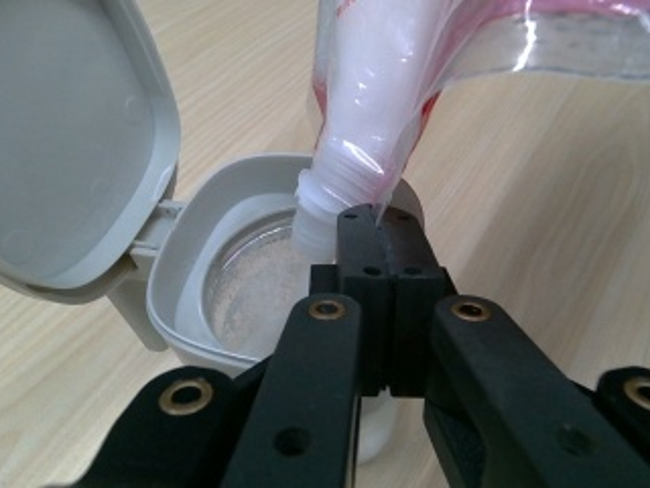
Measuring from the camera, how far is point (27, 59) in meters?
0.104

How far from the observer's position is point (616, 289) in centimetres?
22.3

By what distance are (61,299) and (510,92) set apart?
1.090 feet

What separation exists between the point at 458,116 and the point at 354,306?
28.1 centimetres

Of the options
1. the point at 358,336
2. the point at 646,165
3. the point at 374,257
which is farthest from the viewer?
the point at 646,165

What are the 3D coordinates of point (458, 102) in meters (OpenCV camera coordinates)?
(0.102, -0.108, 0.332)

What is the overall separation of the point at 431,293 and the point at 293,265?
0.076 m

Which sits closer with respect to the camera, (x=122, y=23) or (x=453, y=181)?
(x=122, y=23)

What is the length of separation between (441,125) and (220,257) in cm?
22.5

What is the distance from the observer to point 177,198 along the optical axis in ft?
0.960

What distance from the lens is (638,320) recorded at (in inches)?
8.32

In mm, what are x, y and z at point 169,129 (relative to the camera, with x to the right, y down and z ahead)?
(-51, -38, 146)

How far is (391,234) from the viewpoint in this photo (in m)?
0.104

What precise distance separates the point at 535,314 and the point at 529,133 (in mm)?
147

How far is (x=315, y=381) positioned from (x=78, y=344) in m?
0.215

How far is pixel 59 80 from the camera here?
11.3cm

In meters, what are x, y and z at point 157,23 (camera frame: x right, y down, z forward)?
(-0.170, -0.225, 0.455)

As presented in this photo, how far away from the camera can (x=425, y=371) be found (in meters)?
0.084

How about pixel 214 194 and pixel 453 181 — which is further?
pixel 453 181

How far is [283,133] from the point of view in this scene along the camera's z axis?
0.327m

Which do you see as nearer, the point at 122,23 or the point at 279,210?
the point at 122,23

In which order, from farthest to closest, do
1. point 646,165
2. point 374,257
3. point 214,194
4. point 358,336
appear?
point 646,165 > point 214,194 > point 374,257 > point 358,336

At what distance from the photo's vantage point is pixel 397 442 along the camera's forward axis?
0.615ft
